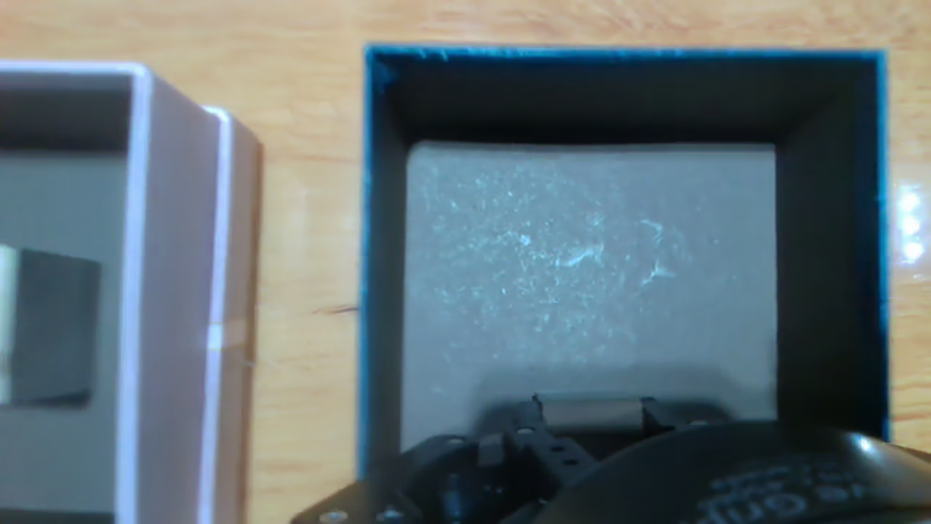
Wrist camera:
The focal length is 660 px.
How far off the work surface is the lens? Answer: 25.9 centimetres
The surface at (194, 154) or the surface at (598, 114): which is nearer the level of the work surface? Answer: The surface at (598, 114)
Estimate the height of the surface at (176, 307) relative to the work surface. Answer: 5.8 centimetres
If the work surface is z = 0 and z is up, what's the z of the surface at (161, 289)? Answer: 6.7 centimetres
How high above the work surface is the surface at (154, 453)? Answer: 6.7 centimetres
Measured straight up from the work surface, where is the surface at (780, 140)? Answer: 1.5 centimetres
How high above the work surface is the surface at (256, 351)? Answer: 0.0 centimetres
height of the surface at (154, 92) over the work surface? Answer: 7.7 centimetres
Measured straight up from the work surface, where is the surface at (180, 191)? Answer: 6.0 centimetres
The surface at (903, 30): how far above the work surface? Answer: 0.0 centimetres
